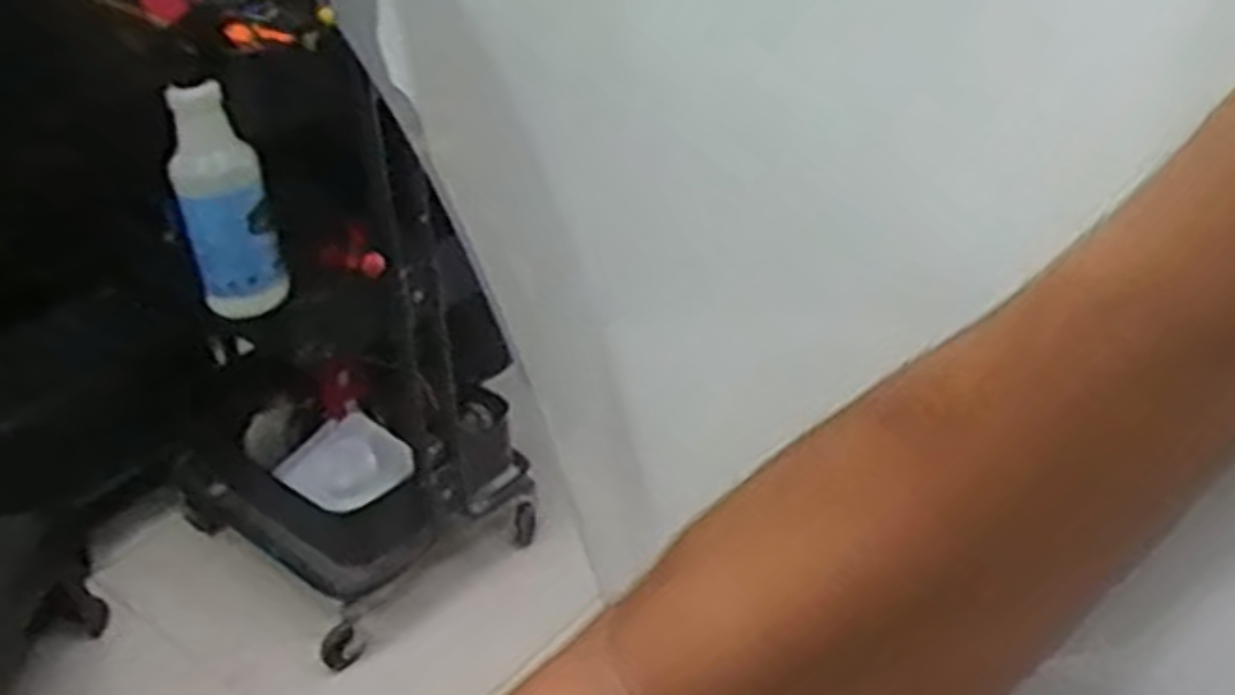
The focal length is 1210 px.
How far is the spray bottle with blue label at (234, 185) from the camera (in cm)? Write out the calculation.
Edge pixels: (187, 86), (257, 317)
Physical span: about 25.0 cm
Span in the image = sqrt((257 - 187)^2 + (317 - 86)^2) = 241 px
Depth = focal length * physical span / span in the image = 1210 * 25.0 / 241 = 125.5 cm
